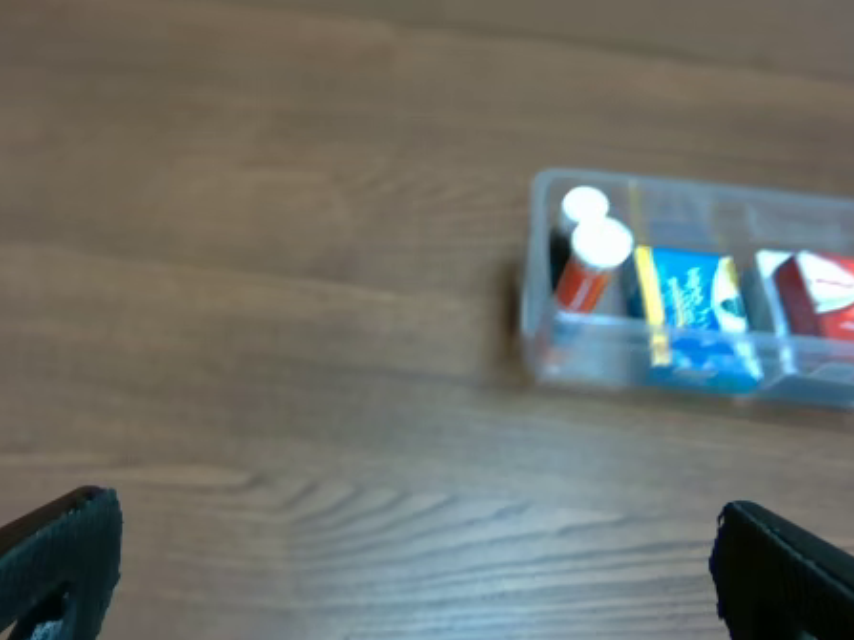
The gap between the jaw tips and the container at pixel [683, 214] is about forty-five centimetres.
